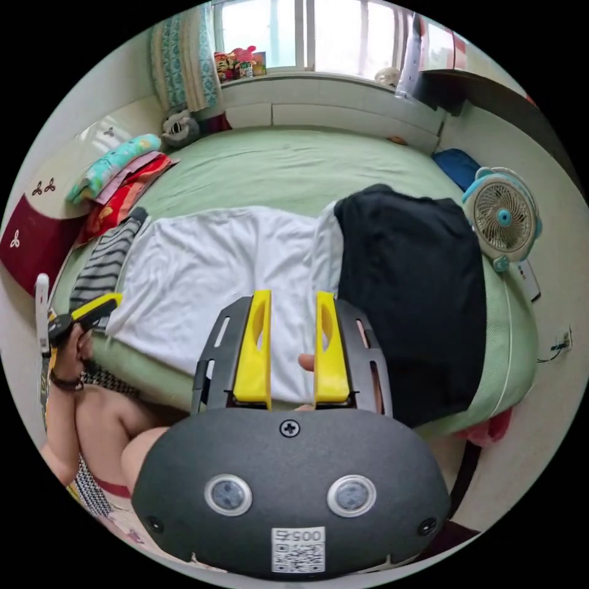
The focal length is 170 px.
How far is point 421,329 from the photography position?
14.4cm

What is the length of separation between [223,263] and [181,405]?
27.1cm

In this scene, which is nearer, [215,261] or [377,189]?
[377,189]

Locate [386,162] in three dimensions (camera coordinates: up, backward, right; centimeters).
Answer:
(59.1, -54.9, 39.3)

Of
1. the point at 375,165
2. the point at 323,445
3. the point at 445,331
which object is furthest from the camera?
the point at 375,165

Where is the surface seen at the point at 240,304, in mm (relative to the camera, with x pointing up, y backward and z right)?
(-3, -98, -33)

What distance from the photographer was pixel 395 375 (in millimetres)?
133

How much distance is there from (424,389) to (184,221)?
0.567 m

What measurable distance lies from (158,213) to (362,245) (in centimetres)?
60.0

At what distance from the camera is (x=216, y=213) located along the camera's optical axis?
1.224 ft

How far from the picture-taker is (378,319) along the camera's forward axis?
0.501 ft

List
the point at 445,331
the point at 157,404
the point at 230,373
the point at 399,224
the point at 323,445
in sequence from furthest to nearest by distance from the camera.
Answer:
the point at 157,404 > the point at 399,224 > the point at 445,331 > the point at 230,373 > the point at 323,445

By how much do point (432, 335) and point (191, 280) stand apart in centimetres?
38.3

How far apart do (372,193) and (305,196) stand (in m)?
0.222

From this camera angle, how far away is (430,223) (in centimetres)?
19.7

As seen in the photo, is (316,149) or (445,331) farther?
(316,149)

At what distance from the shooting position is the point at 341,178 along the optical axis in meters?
0.445

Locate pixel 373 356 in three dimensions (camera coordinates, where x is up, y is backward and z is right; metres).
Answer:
(-0.026, -0.072, 0.036)

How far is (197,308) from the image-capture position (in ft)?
0.897

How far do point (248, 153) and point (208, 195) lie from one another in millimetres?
374

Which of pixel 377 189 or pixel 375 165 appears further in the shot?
pixel 375 165

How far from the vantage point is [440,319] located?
0.148 meters

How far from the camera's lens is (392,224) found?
0.192 meters
